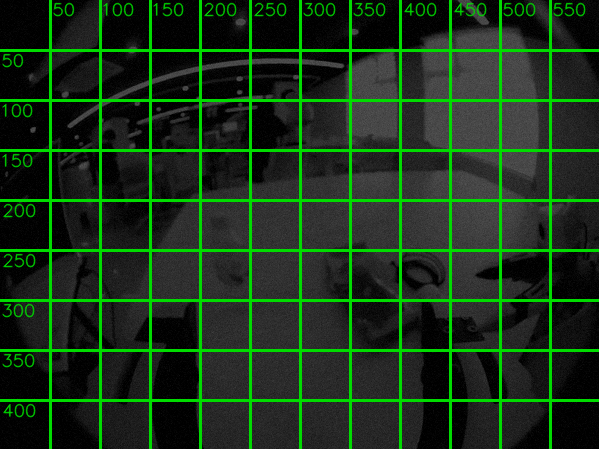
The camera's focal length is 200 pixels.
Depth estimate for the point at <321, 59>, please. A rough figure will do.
3.52m
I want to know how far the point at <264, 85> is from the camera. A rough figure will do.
4.99m
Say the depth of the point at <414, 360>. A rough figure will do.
0.20m
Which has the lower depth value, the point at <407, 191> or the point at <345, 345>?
The point at <345, 345>
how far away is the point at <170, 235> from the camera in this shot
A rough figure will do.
0.54m
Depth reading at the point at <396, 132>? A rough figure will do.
2.95m
